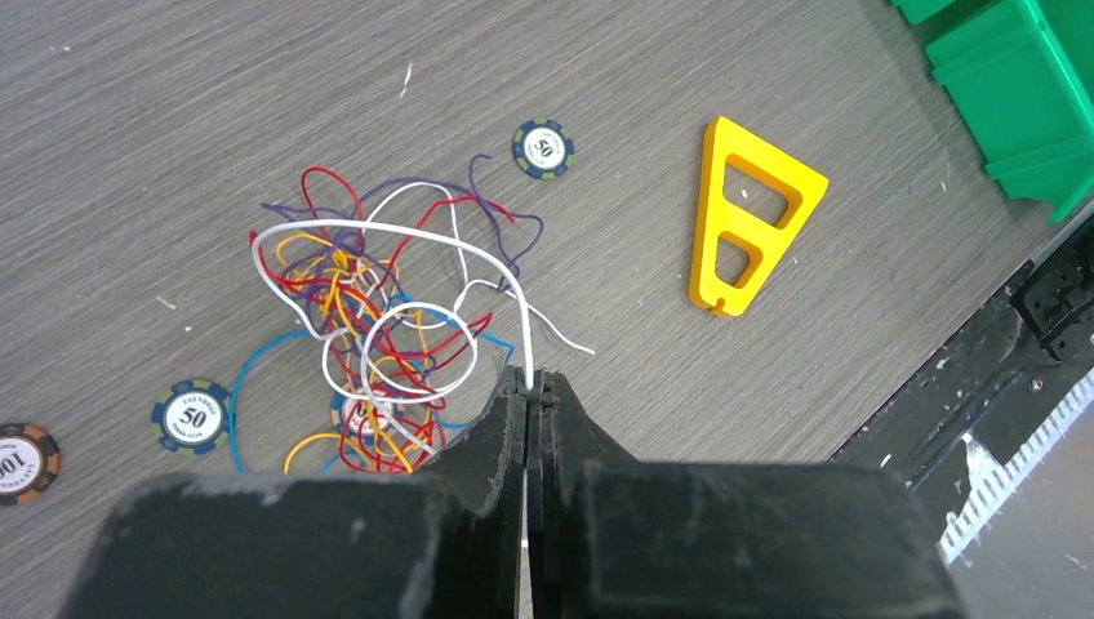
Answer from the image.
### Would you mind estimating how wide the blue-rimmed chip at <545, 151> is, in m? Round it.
0.04 m.

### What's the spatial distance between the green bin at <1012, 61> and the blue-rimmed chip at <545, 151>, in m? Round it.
0.35 m.

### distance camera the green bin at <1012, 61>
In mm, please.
399 mm.

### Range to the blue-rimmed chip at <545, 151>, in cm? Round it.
36 cm.

